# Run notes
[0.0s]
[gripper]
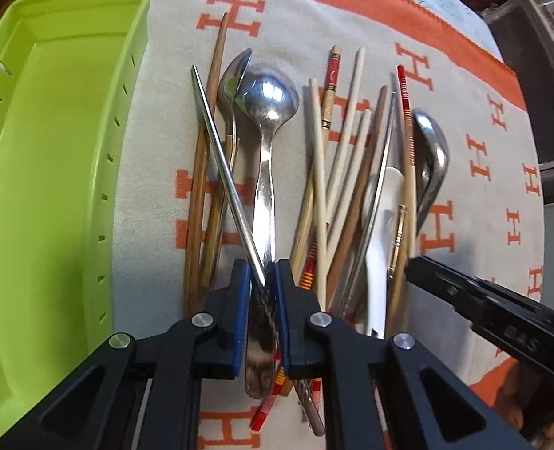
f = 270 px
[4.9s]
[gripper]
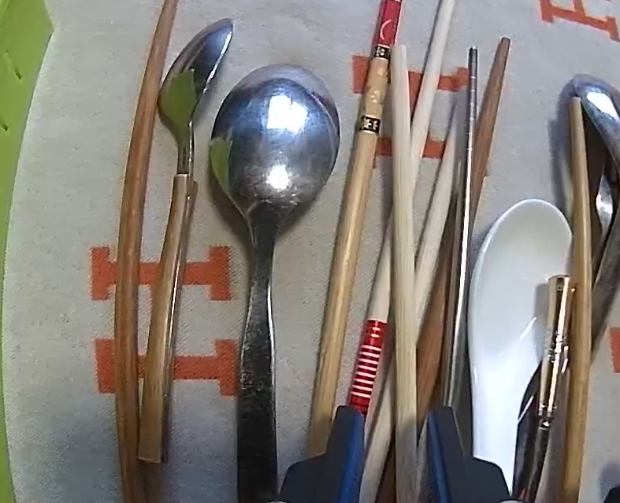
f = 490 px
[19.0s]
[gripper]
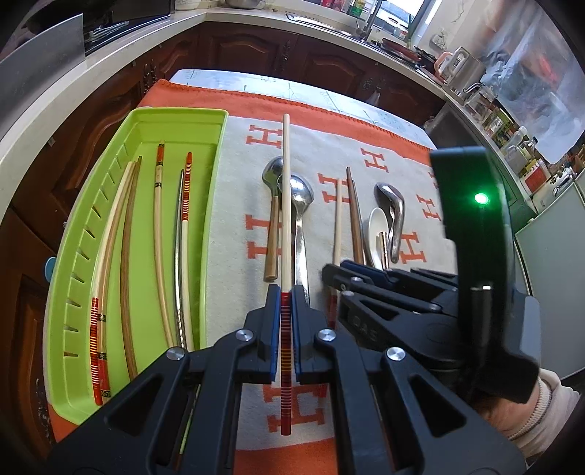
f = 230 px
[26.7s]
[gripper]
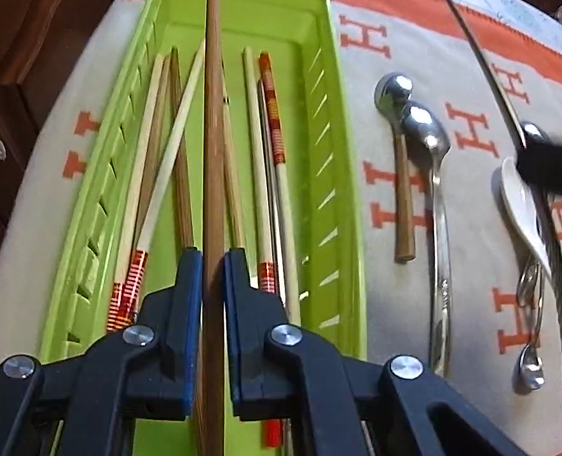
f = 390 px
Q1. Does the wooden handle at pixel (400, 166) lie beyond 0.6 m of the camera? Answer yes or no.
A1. No.

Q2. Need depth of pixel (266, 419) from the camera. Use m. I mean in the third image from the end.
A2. About 0.135 m.

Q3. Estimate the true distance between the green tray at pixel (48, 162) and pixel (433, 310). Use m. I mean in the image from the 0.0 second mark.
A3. About 0.303 m.

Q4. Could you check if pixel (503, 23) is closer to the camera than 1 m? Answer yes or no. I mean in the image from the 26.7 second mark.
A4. Yes.

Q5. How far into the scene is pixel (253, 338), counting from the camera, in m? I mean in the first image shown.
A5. About 0.119 m.

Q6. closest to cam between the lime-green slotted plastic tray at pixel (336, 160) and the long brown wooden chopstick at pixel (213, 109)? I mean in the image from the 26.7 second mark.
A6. The long brown wooden chopstick.

